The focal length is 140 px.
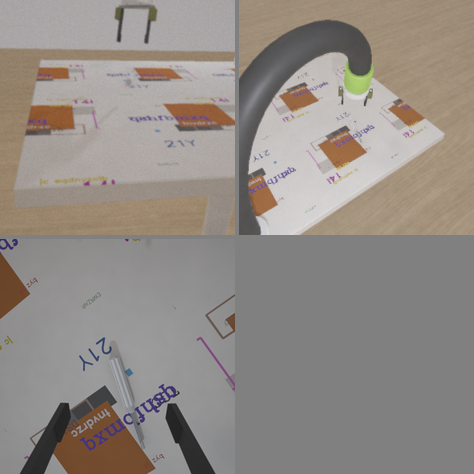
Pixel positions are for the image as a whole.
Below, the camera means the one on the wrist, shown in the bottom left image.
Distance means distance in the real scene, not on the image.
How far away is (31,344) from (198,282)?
23.3cm

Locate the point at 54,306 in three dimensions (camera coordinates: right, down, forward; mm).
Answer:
(-84, -67, 189)

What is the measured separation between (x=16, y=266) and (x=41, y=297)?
0.053 meters

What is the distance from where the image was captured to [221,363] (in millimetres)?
176

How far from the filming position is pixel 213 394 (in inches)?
7.06

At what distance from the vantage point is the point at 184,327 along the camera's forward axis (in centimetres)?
17.8

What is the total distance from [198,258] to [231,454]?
0.251 m

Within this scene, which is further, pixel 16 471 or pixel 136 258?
pixel 16 471

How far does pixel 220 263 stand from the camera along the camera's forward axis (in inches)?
6.70

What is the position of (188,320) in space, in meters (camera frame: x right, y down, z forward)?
(0.090, -0.046, 0.177)

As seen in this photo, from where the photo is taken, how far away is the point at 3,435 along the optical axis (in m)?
0.206

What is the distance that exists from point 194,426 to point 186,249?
22.3 cm

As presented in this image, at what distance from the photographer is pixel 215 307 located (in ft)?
0.569

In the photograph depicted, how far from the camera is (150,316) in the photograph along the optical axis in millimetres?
180

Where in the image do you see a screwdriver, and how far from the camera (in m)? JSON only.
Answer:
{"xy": [124, 391], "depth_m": 0.176}

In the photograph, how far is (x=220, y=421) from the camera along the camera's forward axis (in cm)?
18.0

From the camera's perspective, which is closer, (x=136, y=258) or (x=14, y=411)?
(x=136, y=258)
